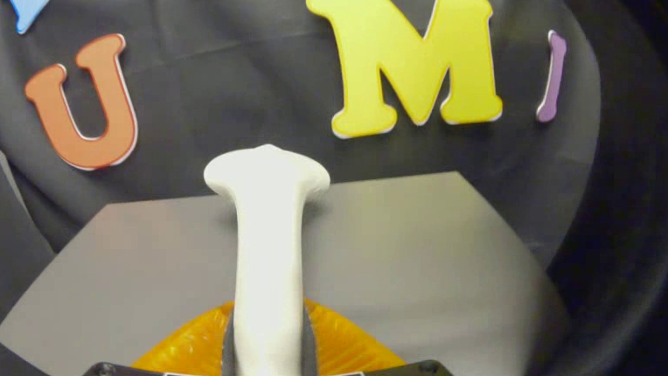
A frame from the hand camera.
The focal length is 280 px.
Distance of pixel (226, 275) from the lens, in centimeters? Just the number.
20.7
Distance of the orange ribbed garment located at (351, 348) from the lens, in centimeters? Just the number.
9.4
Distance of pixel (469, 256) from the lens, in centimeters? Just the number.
22.1
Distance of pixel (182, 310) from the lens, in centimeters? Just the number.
16.5
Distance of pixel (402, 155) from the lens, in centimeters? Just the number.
51.6
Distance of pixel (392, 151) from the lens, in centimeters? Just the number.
51.1
